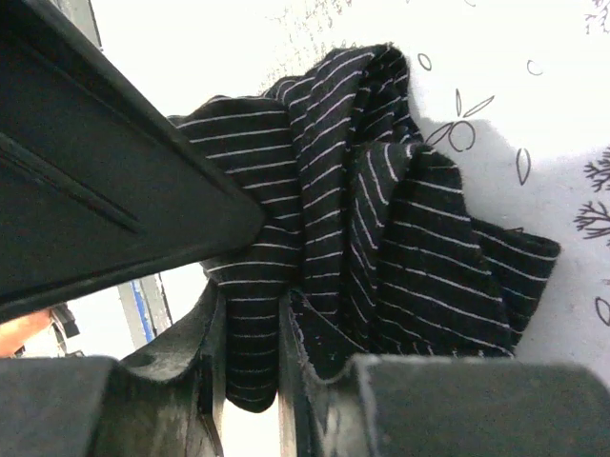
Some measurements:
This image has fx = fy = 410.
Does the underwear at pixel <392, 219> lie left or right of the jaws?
Should be right.
